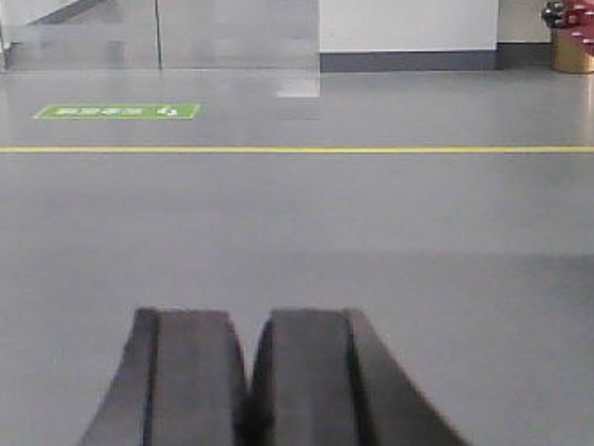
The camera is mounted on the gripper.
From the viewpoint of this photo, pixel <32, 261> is 2.40m away.
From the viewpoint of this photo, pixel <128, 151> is 3.36m away.
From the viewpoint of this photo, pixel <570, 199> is 2.82m away.
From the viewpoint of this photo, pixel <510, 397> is 1.79m away.
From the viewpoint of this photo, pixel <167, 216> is 2.71m away.
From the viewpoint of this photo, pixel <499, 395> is 1.80m away.
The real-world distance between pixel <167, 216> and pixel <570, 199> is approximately 1.28m.
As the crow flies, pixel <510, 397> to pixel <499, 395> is 0.02m.
